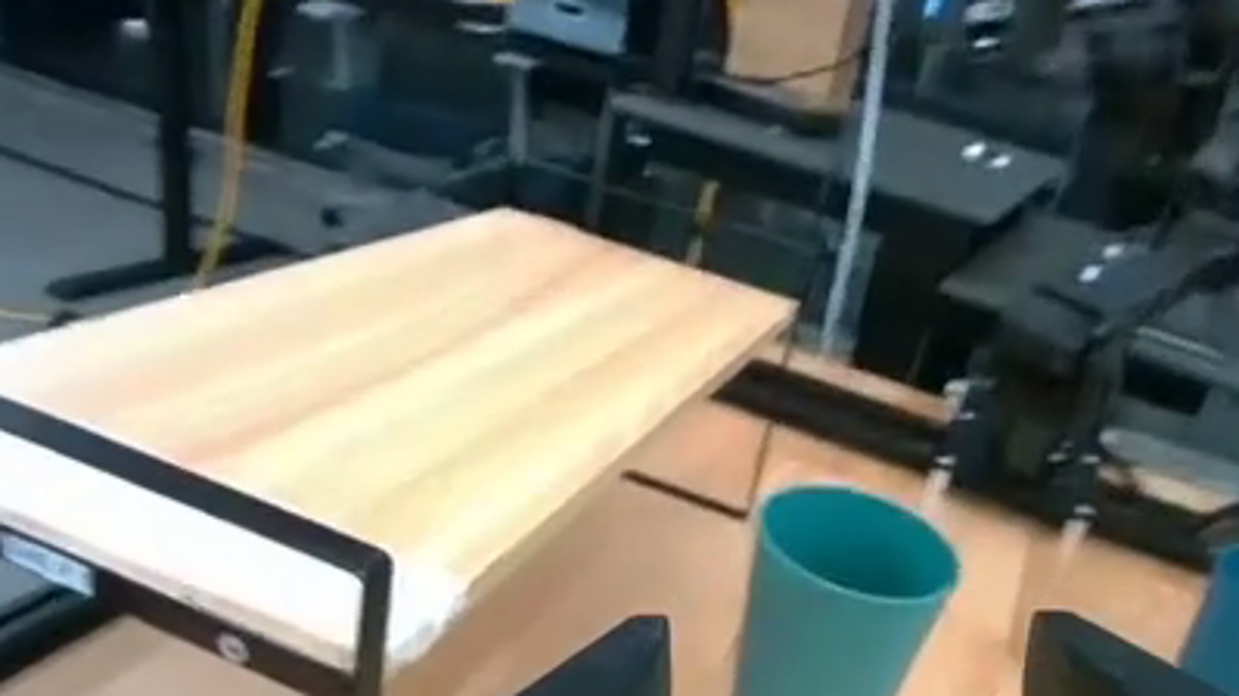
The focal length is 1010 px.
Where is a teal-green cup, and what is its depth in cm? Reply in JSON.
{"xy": [824, 682], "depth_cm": 39.7}
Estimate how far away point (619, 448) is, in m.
0.379
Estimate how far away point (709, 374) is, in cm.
46.4
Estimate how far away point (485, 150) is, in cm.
316.3
